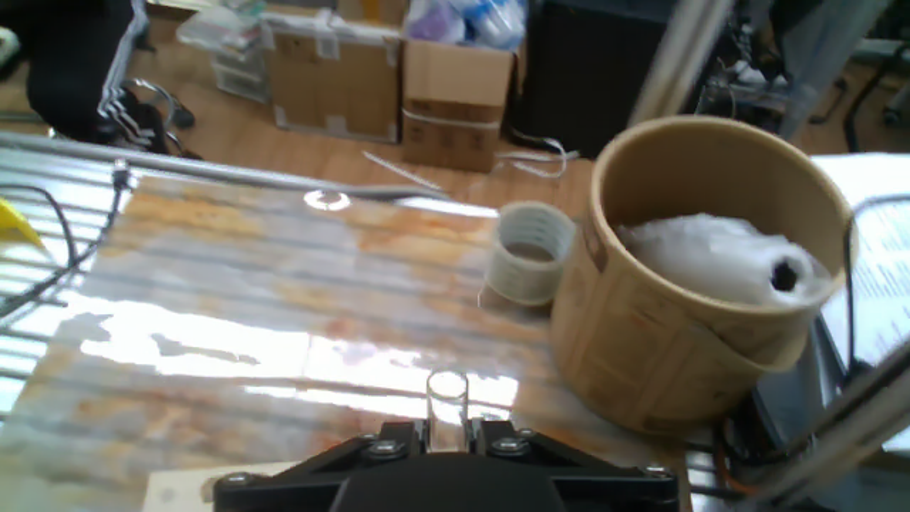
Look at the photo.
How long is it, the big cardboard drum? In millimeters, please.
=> 277
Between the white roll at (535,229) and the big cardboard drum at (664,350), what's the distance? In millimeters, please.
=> 247
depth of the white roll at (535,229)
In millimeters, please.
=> 702
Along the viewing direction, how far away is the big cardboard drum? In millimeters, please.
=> 488
